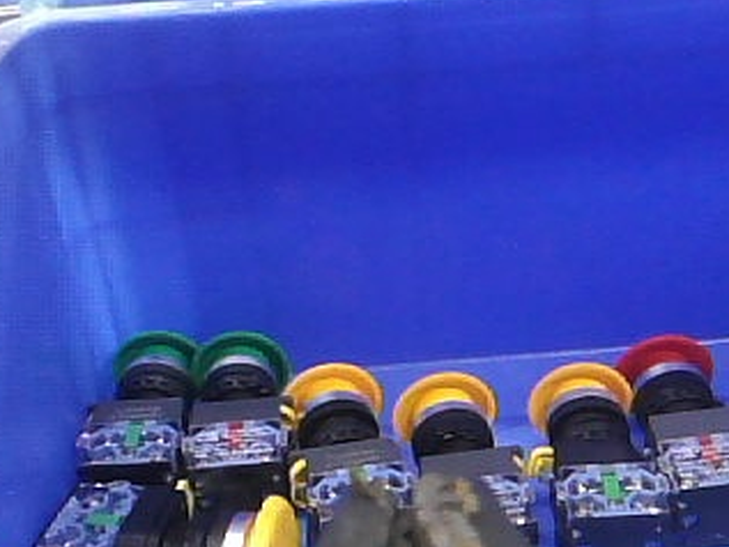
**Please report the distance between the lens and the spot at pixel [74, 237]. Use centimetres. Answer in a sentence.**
The spot at pixel [74, 237] sits 42.9 centimetres from the camera.

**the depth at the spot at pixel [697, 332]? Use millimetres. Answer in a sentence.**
The spot at pixel [697, 332] sits 473 millimetres from the camera.

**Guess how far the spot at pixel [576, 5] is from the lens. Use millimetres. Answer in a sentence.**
The distance from the camera to the spot at pixel [576, 5] is 410 millimetres.

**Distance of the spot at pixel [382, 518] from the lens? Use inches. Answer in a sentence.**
The z-distance from the camera to the spot at pixel [382, 518] is 4.3 inches.

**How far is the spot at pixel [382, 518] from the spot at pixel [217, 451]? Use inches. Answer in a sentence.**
As the crow flies, the spot at pixel [382, 518] to the spot at pixel [217, 451] is 11.3 inches.

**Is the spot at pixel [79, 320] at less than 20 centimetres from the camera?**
No.

